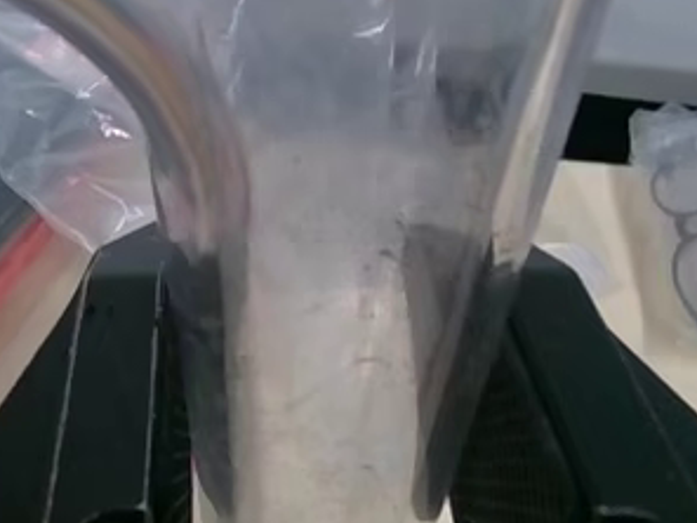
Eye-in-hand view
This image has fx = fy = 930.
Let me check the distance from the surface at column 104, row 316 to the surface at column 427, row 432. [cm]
Around 2.7 centimetres
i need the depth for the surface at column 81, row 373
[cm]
Around 6.5 centimetres
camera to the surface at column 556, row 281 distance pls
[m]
Around 0.079 metres
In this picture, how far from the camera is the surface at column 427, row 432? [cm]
Around 7.7 centimetres
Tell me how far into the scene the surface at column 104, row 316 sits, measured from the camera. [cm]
Around 6.9 centimetres
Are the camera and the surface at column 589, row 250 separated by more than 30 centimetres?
Yes
